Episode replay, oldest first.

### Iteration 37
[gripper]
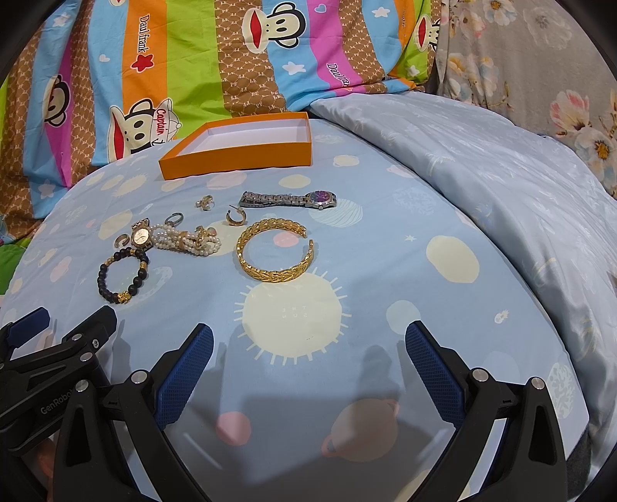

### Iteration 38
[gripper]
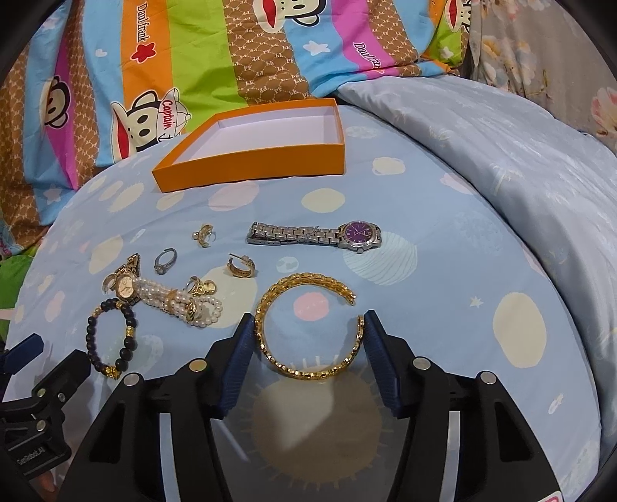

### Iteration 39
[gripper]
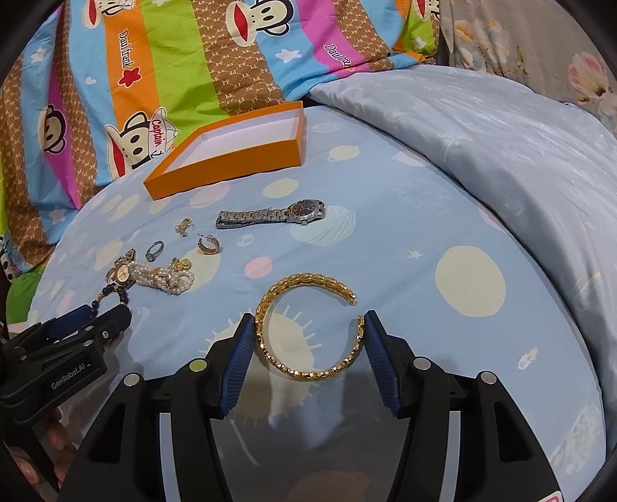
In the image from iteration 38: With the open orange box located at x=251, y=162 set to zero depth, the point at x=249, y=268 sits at -6.3 centimeters.
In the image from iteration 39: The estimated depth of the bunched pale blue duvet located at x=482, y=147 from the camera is 16.0 centimeters.
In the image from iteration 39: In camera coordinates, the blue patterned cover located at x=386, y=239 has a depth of 15.7 centimeters.
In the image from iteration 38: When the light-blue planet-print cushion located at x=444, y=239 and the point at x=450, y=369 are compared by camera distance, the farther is the light-blue planet-print cushion located at x=444, y=239.
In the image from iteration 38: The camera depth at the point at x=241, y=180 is 22.0 centimeters.
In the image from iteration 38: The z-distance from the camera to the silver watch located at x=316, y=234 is 16.2 centimeters.
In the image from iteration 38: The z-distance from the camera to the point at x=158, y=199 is 22.3 centimeters.
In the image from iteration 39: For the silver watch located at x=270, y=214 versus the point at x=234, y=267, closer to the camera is the point at x=234, y=267.
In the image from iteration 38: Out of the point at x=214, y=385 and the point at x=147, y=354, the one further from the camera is the point at x=147, y=354.
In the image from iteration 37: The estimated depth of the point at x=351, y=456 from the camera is 8.6 centimeters.
